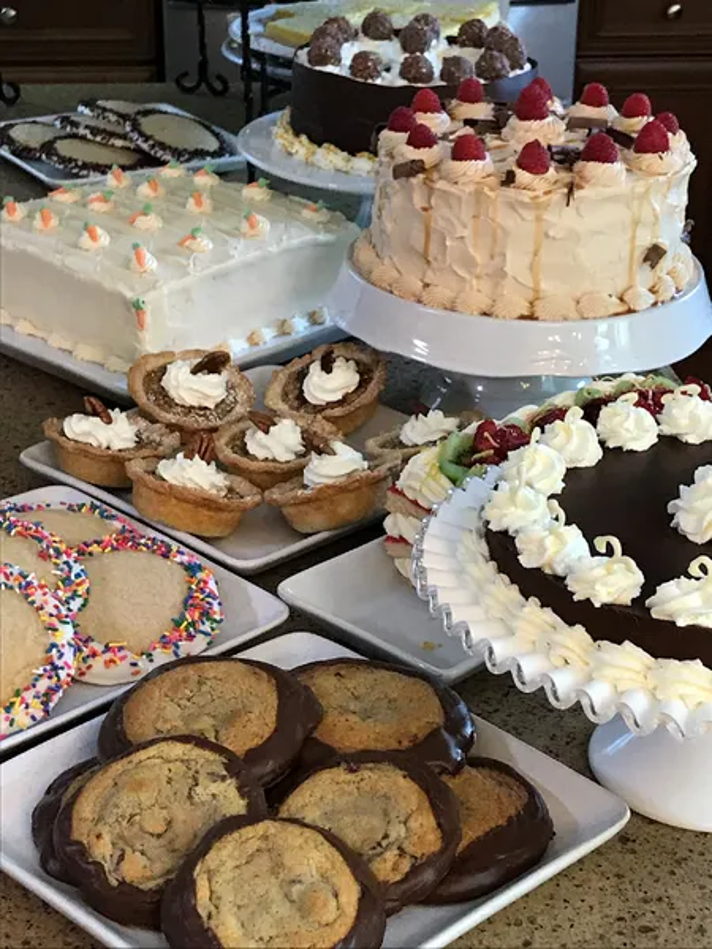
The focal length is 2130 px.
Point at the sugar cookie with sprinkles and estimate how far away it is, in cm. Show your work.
Location: (143, 608)
Edges: (81, 677), (190, 554)
Size in pixels = sqrt((190 - 81)^2 + (677 - 554)^2) = 164 px
Actual size ≈ 9.0 cm
Distance from the camera = focal length * actual size / size in pixels = 2130 * 9.0 / 164 = 116.9 cm
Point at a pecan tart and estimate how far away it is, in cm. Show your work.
Location: (106, 442)
Edges: (49, 440), (179, 442)
Size in pixels = sqrt((179 - 49)^2 + (442 - 440)^2) = 130 px
Actual size ≈ 8.1 cm
Distance from the camera = focal length * actual size / size in pixels = 2130 * 8.1 / 130 = 132.7 cm
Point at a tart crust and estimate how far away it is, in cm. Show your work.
Location: (106, 457)
Edges: (57, 456), (179, 446)
Size in pixels = sqrt((179 - 57)^2 + (456 - 446)^2) = 122 px
Actual size ≈ 7.6 cm
Distance from the camera = focal length * actual size / size in pixels = 2130 * 7.6 / 122 = 132.7 cm
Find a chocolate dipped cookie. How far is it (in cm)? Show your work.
Location: (217, 712)
Edges: (111, 707), (320, 715)
Size in pixels = sqrt((320 - 111)^2 + (715 - 707)^2) = 209 px
Actual size ≈ 10.3 cm
Distance from the camera = focal length * actual size / size in pixels = 2130 * 10.3 / 209 = 105.0 cm
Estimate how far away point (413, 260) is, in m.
1.379
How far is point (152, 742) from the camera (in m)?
1.016
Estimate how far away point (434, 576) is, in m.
1.077
